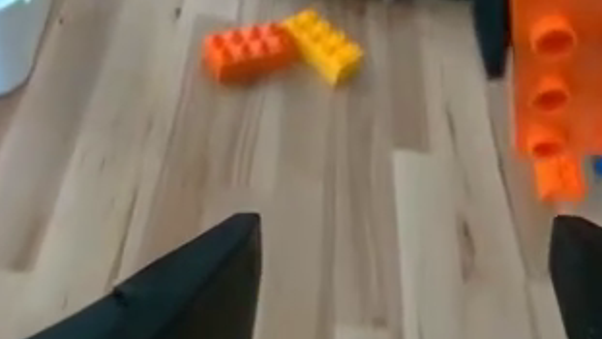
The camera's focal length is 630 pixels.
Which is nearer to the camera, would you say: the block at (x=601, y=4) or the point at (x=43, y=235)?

the block at (x=601, y=4)

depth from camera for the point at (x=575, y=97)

14.4 cm

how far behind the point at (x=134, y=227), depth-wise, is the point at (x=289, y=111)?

8.0 cm

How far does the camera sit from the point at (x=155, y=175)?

43.1 cm

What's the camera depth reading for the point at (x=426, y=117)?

50.6 cm

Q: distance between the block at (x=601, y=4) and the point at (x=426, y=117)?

38.3 cm

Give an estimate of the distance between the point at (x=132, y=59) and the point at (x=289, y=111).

12.5 cm

